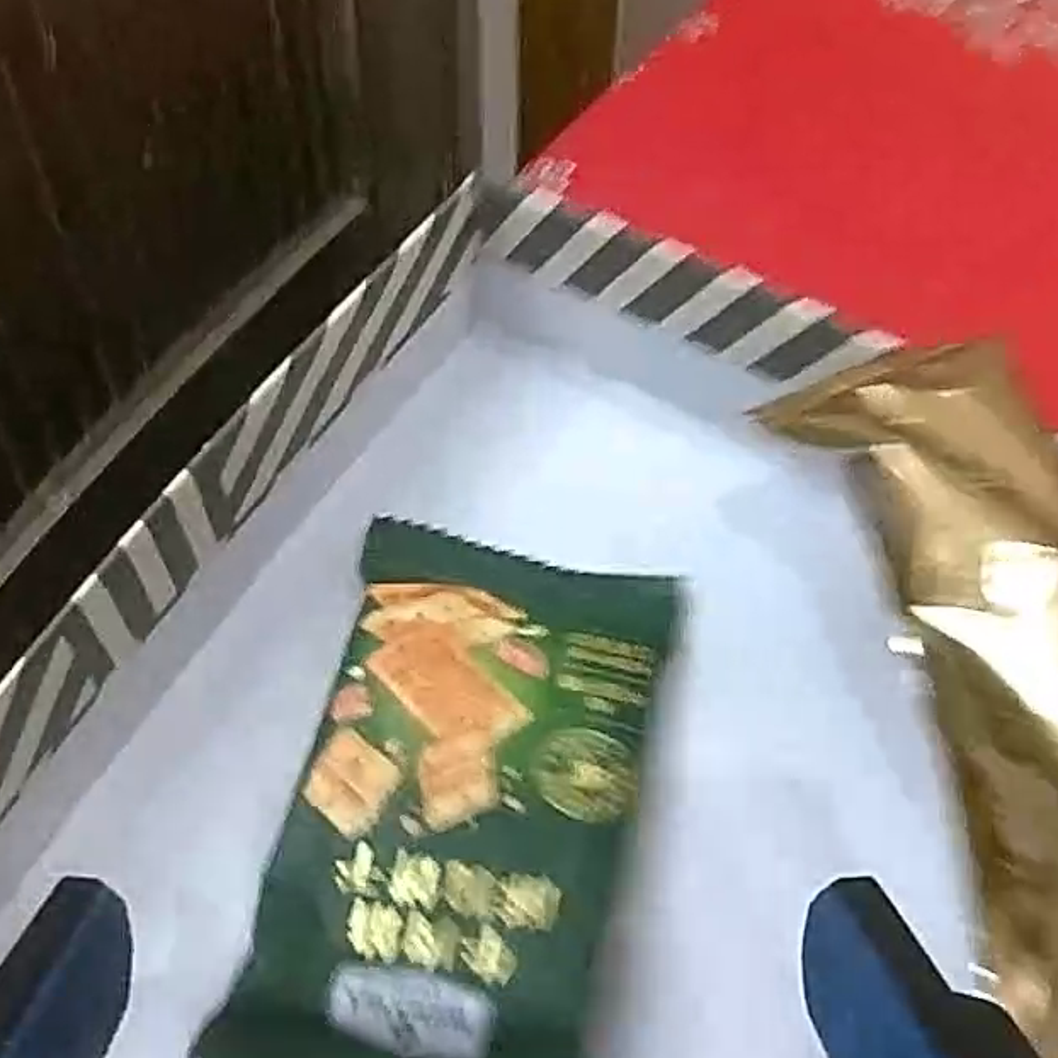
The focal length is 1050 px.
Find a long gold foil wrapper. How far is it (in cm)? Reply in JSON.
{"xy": [989, 548], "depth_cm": 12.3}
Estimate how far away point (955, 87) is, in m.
0.27
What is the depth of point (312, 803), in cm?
14.6
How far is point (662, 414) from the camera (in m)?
0.19
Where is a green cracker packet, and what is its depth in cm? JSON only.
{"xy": [412, 985], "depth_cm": 13.0}
